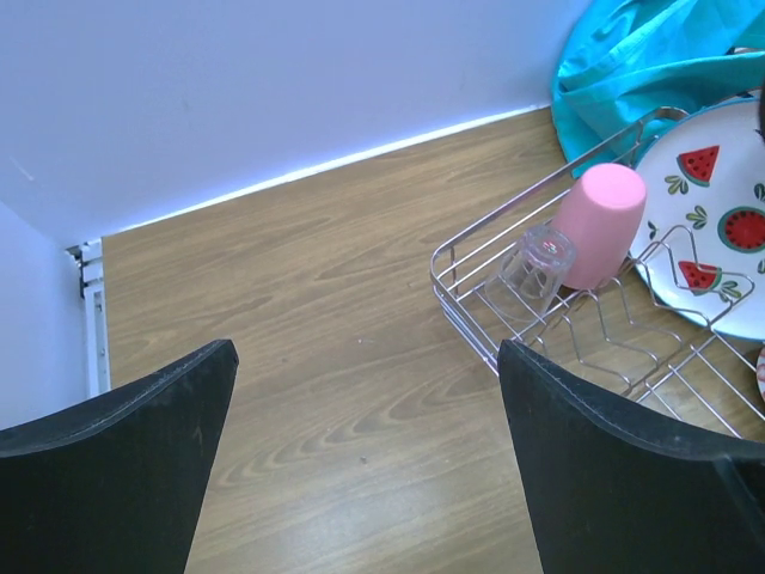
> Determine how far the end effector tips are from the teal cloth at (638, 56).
43.0 cm
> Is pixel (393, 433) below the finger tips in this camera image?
yes
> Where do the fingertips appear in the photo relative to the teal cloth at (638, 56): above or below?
below
